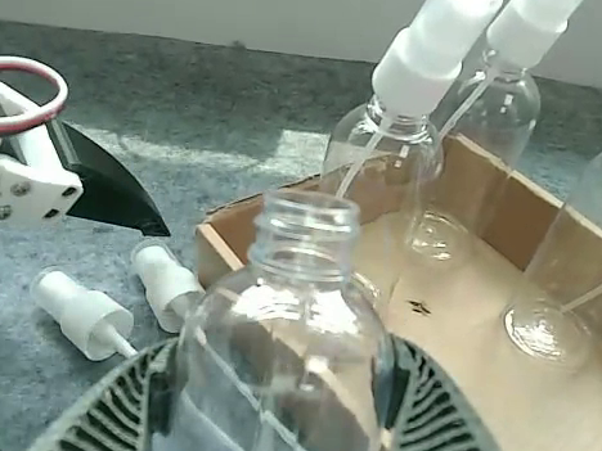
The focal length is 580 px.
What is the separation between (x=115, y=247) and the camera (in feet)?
0.882

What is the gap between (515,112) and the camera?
0.234 meters

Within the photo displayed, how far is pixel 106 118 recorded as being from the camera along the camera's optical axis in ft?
1.130

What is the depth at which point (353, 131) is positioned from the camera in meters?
0.202

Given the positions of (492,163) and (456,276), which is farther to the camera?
(456,276)

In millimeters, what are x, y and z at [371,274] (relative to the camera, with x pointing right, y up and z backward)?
(28, -19, -230)

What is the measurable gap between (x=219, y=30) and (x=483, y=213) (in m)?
0.251

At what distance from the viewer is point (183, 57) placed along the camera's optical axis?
16.17 inches

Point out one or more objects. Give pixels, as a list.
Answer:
- upright clear bottle (283, 359)

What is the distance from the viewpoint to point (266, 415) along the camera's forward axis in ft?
0.309

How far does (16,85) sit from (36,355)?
0.208m

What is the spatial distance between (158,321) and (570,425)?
16.7 cm

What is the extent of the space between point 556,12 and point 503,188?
8.2 cm

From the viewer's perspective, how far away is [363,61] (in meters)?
0.442

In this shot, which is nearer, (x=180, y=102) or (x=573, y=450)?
(x=573, y=450)

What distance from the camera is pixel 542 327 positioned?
247mm

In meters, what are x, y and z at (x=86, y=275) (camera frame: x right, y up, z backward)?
(-0.095, -0.022, -0.254)
